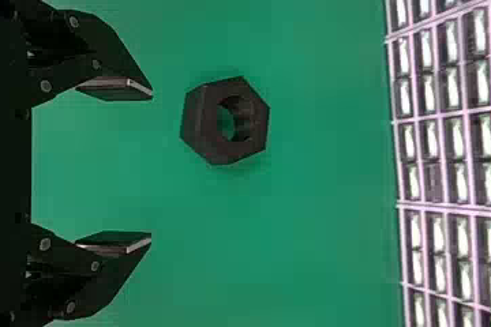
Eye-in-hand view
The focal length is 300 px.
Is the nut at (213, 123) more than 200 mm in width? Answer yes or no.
No.
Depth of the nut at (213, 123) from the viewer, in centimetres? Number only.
29.8
